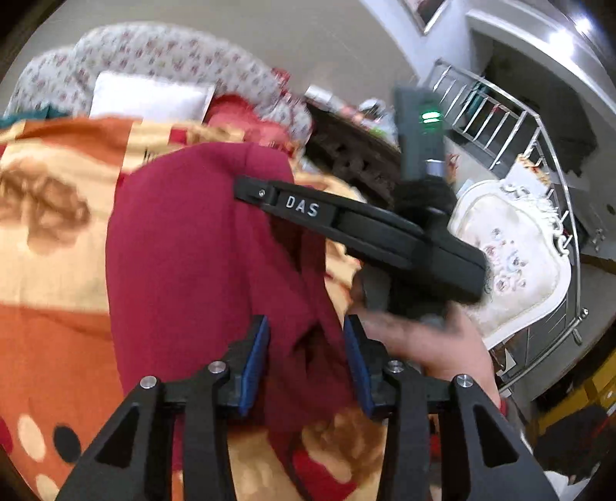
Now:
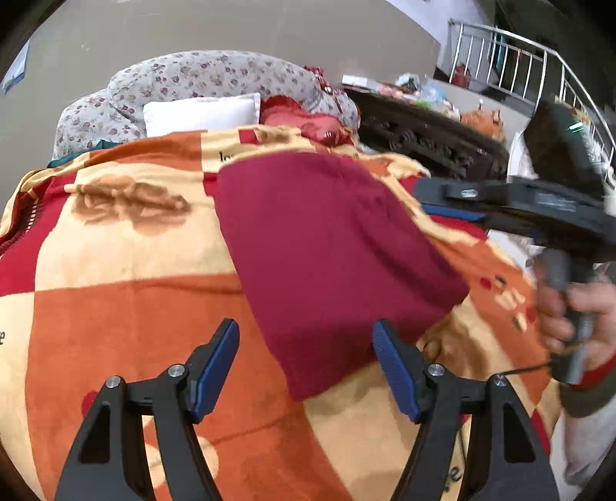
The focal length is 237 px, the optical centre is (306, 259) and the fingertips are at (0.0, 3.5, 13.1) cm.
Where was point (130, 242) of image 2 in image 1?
[20, 259]
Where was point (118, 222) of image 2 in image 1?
[17, 228]
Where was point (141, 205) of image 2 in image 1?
[45, 207]
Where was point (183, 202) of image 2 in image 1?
[85, 210]
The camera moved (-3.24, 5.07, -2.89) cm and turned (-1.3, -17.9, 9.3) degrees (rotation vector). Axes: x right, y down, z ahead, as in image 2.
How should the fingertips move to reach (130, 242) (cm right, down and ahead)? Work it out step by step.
In image 1: (20, 259)
Lens distortion: too large to triangulate
Depth by eye ≈ 18.5 cm
Right of the camera ≈ -17.3 cm
Down from the camera ≈ -1.6 cm
From the fingertips = (right, down, depth) − fingertips = (-17.3, -1.6, 18.5) − (0.0, 3.5, 13.1) = (-17.3, -5.1, 5.4) cm
Between the fingers? no
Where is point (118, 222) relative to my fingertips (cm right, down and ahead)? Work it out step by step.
In image 1: (17, 228)
Lens distortion: too large to triangulate
Depth by eye ≈ 20.0 cm
Right of the camera ≈ -21.0 cm
Down from the camera ≈ -4.1 cm
From the fingertips = (right, down, depth) − fingertips = (-21.0, -4.1, 20.0) − (0.0, 3.5, 13.1) = (-21.0, -7.6, 6.9) cm
Between the fingers? no
